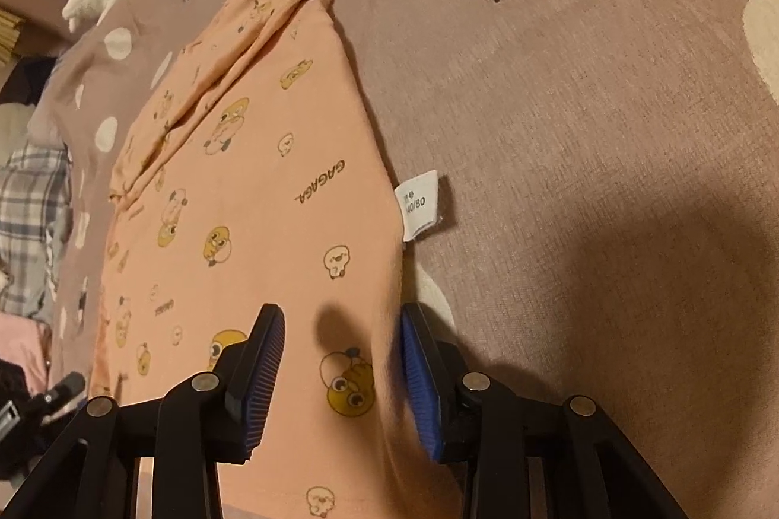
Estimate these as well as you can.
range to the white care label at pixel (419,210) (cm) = 11.5
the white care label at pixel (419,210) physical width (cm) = 1.3
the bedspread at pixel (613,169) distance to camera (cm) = 8.0
